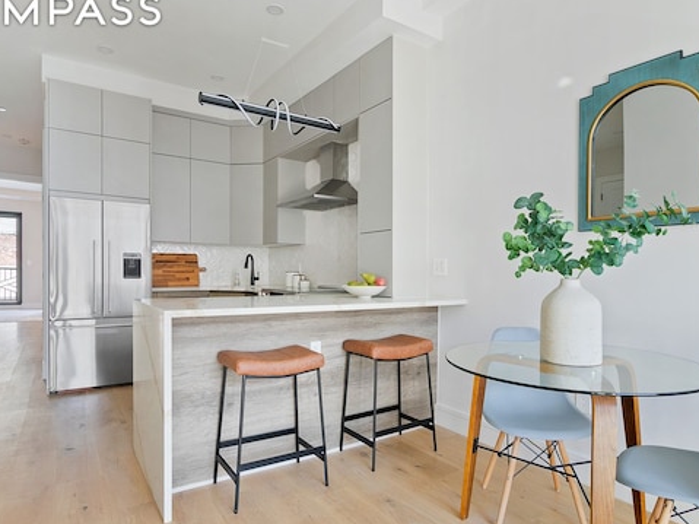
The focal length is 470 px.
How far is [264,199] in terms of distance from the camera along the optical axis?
204 inches

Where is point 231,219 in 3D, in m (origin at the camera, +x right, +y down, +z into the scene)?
(-1.36, -0.48, 5.49)

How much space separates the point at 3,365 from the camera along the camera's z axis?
5.38 m

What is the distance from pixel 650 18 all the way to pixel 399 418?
2.56 m

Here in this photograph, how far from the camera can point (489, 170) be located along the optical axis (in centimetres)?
299

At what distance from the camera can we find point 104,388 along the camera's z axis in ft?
14.5

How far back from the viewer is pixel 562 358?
1719 mm

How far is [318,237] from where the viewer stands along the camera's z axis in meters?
5.04

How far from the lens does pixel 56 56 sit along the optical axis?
4.39 metres

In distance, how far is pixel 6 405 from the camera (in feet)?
12.7

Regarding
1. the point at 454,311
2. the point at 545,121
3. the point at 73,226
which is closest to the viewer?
the point at 545,121

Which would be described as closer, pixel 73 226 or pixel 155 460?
pixel 155 460

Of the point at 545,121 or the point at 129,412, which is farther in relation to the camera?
the point at 129,412

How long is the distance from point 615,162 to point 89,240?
14.0 ft

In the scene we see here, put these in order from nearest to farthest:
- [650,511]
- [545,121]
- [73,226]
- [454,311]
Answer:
[650,511], [545,121], [454,311], [73,226]

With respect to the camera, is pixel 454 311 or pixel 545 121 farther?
pixel 454 311

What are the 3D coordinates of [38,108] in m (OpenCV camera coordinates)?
(-3.67, -1.81, 5.75)

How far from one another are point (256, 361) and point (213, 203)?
3558 millimetres

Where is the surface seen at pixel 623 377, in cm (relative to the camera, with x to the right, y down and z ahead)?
(94, 39, 155)

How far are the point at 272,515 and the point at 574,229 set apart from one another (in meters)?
2.09

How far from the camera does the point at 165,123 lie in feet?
16.8

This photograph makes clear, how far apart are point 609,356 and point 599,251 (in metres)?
0.49

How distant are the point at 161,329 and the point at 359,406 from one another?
1.40 metres
